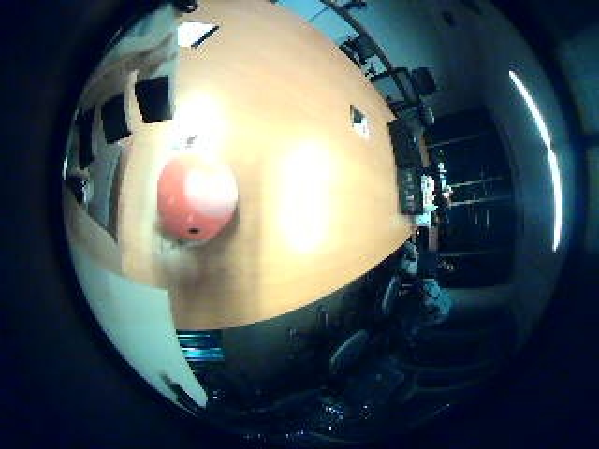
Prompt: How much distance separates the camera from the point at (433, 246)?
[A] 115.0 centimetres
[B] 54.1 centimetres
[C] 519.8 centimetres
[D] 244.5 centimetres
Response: [D] 244.5 centimetres

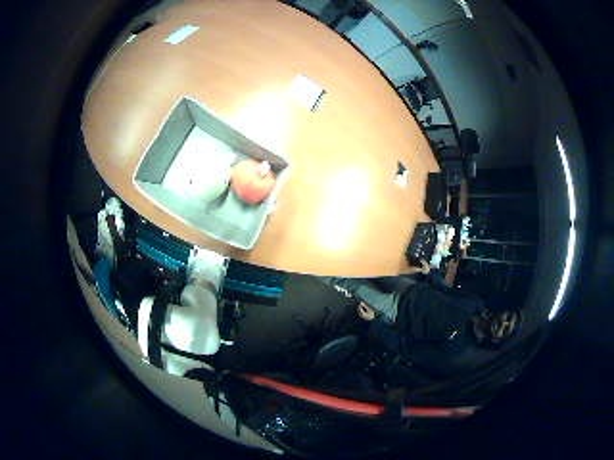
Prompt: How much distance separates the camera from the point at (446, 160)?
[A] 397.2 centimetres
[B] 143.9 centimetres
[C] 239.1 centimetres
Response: [B] 143.9 centimetres

